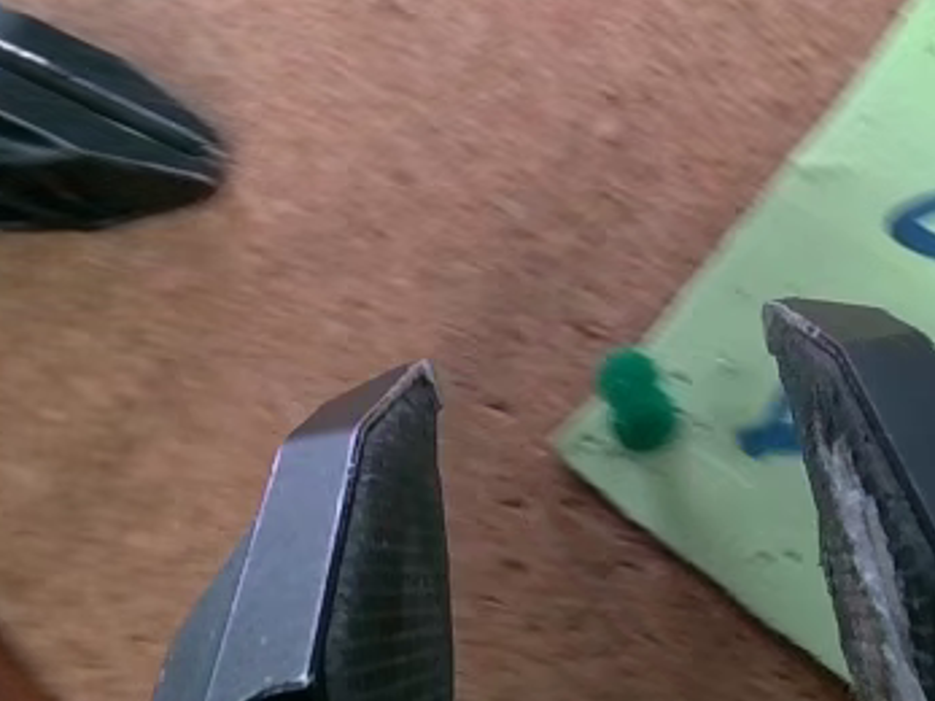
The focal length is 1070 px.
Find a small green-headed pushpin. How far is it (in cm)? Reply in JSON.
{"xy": [642, 411], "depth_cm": 12.1}
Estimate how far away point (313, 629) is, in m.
0.067
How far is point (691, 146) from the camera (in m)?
0.145
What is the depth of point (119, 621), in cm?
12.4
